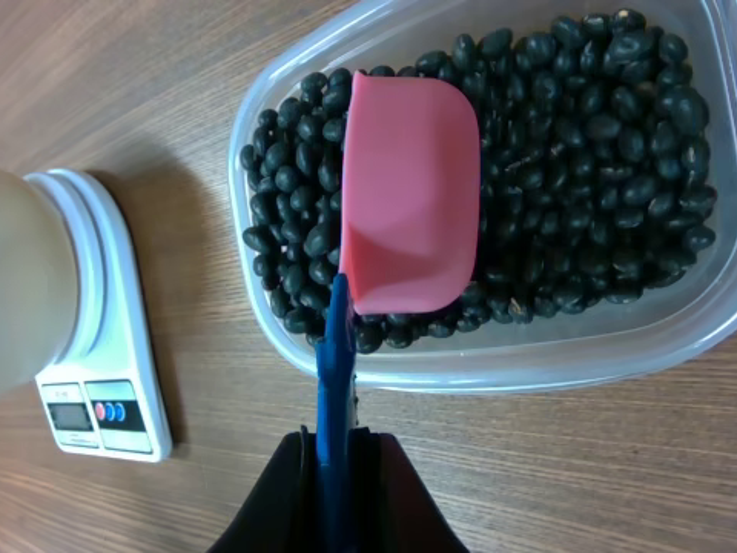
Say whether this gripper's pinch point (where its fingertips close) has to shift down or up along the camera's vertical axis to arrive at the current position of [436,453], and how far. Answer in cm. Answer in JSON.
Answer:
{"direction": "down", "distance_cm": 4.9}

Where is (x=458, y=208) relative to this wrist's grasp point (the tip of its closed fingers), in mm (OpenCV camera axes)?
(29, -53, 40)

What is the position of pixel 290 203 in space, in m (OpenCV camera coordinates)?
(-0.027, -0.025, 0.170)

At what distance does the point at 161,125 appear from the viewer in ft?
1.044

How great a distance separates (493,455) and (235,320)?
16.5 cm

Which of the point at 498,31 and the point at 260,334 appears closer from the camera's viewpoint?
the point at 498,31

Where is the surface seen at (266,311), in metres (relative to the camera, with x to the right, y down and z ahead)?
(-0.038, 0.013, 0.184)

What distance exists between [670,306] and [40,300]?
0.314 meters

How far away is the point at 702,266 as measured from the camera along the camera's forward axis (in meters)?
0.139

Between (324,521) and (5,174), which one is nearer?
(324,521)

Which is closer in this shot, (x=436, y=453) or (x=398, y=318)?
(x=398, y=318)

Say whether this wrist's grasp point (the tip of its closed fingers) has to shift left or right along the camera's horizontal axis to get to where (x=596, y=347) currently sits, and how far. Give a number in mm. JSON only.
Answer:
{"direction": "right", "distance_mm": 64}

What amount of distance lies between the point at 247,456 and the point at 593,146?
0.843 ft

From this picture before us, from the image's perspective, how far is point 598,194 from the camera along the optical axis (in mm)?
163

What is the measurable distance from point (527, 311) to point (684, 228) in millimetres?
50

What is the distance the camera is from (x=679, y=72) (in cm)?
14.3

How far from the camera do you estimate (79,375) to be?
0.363 metres

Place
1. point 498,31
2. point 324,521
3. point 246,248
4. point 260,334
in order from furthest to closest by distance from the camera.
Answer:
point 260,334, point 246,248, point 498,31, point 324,521

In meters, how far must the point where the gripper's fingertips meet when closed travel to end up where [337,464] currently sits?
0.020

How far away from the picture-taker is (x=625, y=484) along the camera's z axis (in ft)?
0.638

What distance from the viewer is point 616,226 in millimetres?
160

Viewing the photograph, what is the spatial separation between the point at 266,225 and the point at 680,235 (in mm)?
130

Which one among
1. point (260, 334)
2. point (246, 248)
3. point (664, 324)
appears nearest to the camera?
point (664, 324)

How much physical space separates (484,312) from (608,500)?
9.7 centimetres

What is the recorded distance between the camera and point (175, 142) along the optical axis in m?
0.312

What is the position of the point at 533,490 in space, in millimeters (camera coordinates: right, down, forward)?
(70, 91, 213)

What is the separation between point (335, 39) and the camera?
0.156 m
